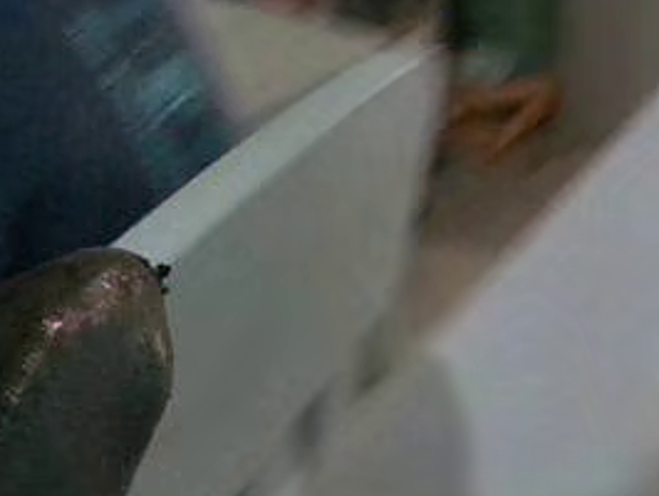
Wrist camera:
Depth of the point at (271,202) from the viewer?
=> approx. 0.49 metres
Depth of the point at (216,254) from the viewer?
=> approx. 0.46 metres
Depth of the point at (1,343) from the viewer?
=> approx. 0.08 metres
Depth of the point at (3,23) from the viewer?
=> approx. 0.48 metres
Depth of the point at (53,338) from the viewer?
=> approx. 0.08 metres
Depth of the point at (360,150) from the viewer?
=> approx. 0.57 metres
